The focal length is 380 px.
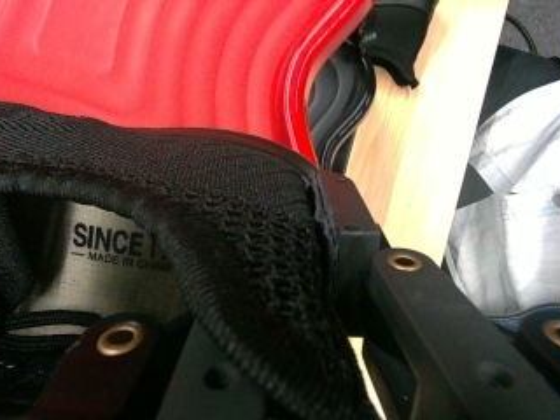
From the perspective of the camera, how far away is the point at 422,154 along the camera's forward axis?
1.673 ft

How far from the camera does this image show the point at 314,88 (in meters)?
0.436

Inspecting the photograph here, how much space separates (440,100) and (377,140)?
3.84 inches

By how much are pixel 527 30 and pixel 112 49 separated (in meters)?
1.474

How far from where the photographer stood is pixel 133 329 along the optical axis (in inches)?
2.61

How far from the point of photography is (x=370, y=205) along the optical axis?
52.0 centimetres

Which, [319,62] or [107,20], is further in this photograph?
[319,62]

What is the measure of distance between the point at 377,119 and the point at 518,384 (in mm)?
507

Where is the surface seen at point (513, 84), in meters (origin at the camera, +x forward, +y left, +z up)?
(0.549, -0.339, 0.182)

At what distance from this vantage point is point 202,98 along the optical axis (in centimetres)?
23.0

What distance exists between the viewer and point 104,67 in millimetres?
213

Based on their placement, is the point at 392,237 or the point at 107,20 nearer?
the point at 107,20

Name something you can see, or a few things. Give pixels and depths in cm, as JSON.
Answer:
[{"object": "red tray", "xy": [125, 60], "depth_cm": 21.3}]

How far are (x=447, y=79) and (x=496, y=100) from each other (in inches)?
3.96

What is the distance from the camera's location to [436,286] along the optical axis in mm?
72

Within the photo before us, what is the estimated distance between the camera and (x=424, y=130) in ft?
1.678

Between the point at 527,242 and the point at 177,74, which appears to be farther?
the point at 527,242

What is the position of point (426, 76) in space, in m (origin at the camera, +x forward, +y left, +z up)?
(0.515, -0.198, 0.182)
